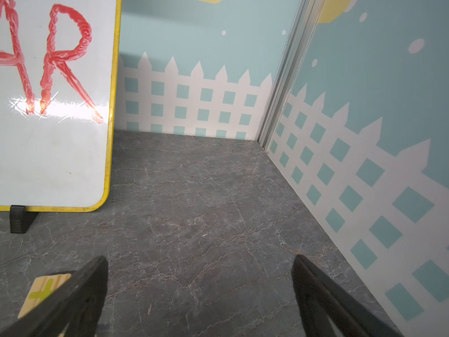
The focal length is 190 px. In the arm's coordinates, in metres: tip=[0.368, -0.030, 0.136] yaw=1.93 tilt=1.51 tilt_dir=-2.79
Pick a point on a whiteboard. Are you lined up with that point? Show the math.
Whiteboard: at (16, 153)
Spot straight below the gripper: below the picture
Error right in the picture ~ -0.209 m
Error up in the picture ~ 0.134 m
Picture right, in the arm's axes = (cos(yaw), sin(yaw)) = (cos(1.93), sin(1.93)) = (-0.352, 0.936)
Picture up, in the arm's axes = (-sin(yaw), cos(yaw)) = (-0.936, -0.352)
Move = error right * picture right + error up * picture up = -0.209 * (-0.352, 0.936) + 0.134 * (-0.936, -0.352) = (-0.052, -0.243) m
Goal = tip + move = (0.368, -0.030) + (-0.052, -0.243) = (0.316, -0.273) m
Distance to move = sqrt((-0.052)**2 + (-0.243)**2) = 0.249 m
Lined up (within 0.02 m)? 0.249 >= 0.02, so no
